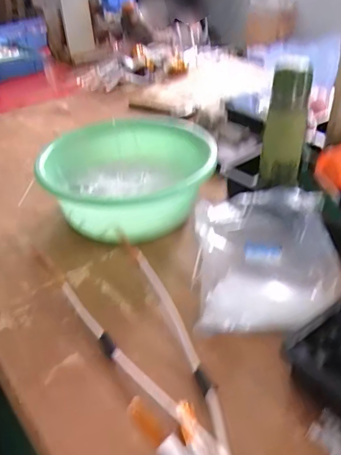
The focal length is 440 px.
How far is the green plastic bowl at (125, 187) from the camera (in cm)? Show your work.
Edge pixels: (33, 170), (215, 170)
True size ≈ 33.2 cm
Apparent size = 215 − 33 = 182 px
Distance = focal length × true size ÷ apparent size = 440 × 33.2 ÷ 182 = 80.3 cm
